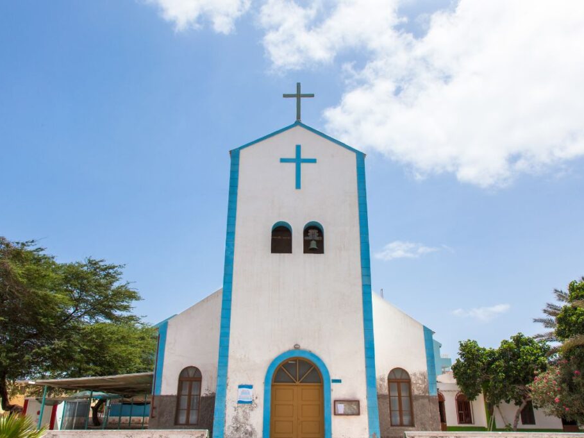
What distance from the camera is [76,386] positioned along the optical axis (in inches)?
739

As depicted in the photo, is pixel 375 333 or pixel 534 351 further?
pixel 534 351

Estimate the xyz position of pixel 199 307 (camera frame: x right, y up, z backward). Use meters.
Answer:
(-2.92, -2.80, -15.44)

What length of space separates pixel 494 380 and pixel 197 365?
18.5m

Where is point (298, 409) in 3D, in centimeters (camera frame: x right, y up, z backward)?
(16, -482, -1234)

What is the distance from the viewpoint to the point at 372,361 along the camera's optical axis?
41.1 feet

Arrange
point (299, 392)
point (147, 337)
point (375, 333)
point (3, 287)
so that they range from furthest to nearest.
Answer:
point (147, 337), point (3, 287), point (375, 333), point (299, 392)

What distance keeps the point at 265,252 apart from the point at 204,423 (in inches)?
201

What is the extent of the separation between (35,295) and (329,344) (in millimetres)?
16411

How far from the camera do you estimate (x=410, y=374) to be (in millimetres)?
14220

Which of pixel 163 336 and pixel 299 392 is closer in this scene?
pixel 299 392

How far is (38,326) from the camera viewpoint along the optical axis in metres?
23.8

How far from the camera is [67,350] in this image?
919 inches

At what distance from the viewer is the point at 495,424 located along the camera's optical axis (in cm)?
2887

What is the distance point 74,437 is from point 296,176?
8629 mm

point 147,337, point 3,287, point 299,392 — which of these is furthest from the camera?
point 147,337

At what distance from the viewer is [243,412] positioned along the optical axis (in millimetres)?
12135

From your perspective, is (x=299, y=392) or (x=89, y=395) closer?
(x=299, y=392)

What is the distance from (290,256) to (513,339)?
1879 centimetres

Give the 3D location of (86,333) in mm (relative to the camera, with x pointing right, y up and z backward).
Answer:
(-10177, -5675, -24114)

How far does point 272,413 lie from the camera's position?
1227cm

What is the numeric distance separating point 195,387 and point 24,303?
13.0m

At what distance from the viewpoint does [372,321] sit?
42.2ft
